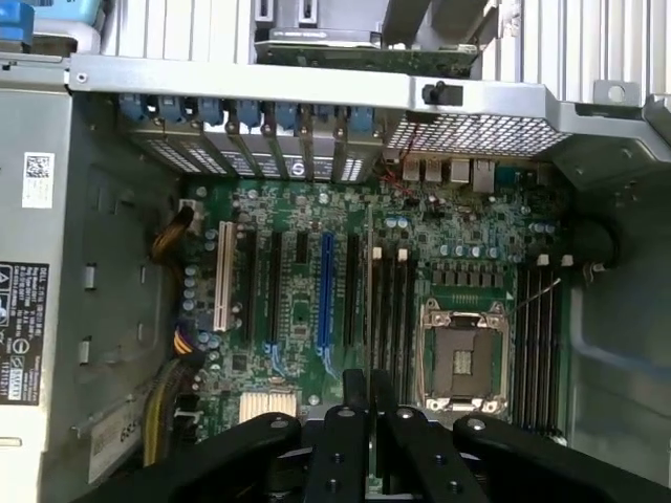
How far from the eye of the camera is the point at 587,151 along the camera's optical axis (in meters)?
0.259

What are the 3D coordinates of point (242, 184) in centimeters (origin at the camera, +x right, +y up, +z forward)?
(-7.6, 5.9, 33.9)

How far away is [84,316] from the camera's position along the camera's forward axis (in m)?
0.209

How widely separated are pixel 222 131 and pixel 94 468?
203 mm

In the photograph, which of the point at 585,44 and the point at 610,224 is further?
the point at 585,44

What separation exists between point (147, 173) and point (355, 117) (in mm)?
148

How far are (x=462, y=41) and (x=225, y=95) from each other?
0.267 metres

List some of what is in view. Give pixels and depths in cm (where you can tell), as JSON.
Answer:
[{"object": "ram", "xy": [370, 293]}, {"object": "CPU socket", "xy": [461, 356], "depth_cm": 33.9}]

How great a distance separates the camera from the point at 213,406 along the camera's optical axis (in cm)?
33.1

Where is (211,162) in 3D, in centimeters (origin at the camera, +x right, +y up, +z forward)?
(-8.8, 6.6, 29.3)

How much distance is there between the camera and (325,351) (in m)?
0.322

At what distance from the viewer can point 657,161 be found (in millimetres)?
217

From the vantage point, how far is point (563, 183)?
0.349m

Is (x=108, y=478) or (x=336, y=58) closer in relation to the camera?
(x=108, y=478)

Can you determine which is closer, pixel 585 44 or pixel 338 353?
pixel 338 353

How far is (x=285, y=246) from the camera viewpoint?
1.110 feet

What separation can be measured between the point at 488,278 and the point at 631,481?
0.889 feet

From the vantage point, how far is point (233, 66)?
18.9 centimetres
